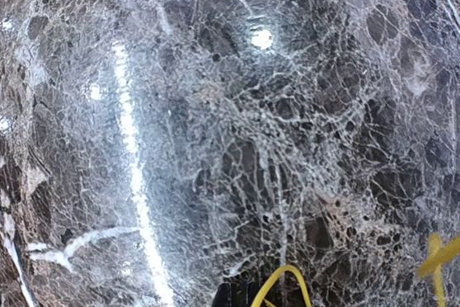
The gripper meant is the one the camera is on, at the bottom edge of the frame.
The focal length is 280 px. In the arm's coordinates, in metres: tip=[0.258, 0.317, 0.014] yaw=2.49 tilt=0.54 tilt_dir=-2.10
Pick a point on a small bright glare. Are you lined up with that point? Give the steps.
Small bright glare: pixel (262, 38)
Going straight down, the gripper lands at: (239, 289)
Offset right in the image ≈ 0.009 m
Offset up in the image ≈ 0.096 m
Image right, in the arm's axes = (cos(yaw), sin(yaw)) = (cos(2.49), sin(2.49)) = (-0.795, 0.606)
Image up, in the arm's axes = (-sin(yaw), cos(yaw)) = (-0.606, -0.795)
Move = offset right × image right + offset up × image up = 0.009 × (-0.795, 0.606) + 0.096 × (-0.606, -0.795) = (-0.065, -0.071) m
Target = tip + move = (0.258, 0.317) + (-0.065, -0.071) = (0.193, 0.246) m
Distance to move = √((-0.065)² + (-0.071)²) = 0.096 m
Lined up (within 0.02 m)? 0.096 ≥ 0.02, so no
